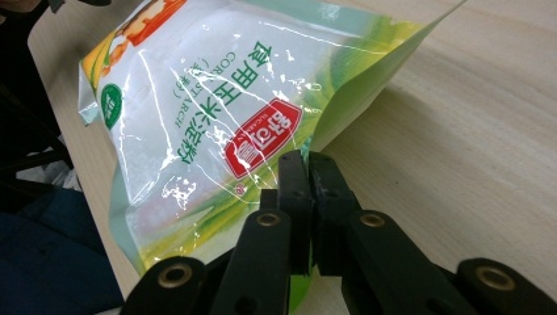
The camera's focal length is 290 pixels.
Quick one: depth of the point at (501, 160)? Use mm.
113 mm
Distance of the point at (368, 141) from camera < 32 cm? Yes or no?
yes
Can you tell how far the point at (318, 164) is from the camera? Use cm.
9.4 cm
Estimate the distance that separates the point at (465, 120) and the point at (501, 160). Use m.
0.022 m
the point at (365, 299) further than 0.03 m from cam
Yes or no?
yes
